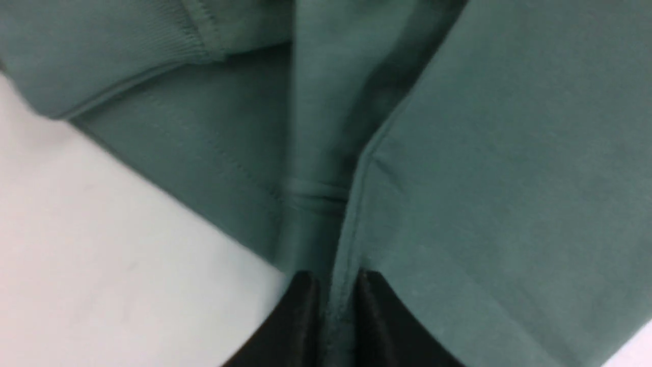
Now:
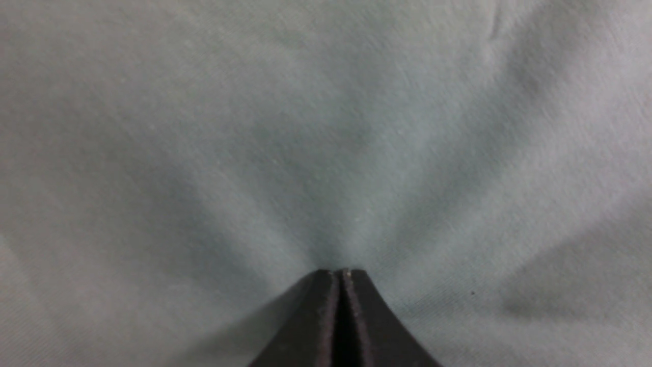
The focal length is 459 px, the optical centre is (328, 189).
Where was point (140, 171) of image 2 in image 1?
out of view
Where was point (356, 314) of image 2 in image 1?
on the gripper
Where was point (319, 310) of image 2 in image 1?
on the gripper
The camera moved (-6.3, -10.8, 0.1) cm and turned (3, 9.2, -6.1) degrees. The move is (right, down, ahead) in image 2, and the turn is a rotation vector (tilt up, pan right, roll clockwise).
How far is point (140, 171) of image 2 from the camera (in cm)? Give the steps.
Same point in image 1: out of view, so can't triangulate
Depth ≈ 9.8 cm
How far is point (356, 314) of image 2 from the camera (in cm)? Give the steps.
Same point in image 1: it moves with the camera, so can't triangulate
Depth ≈ 9.1 cm
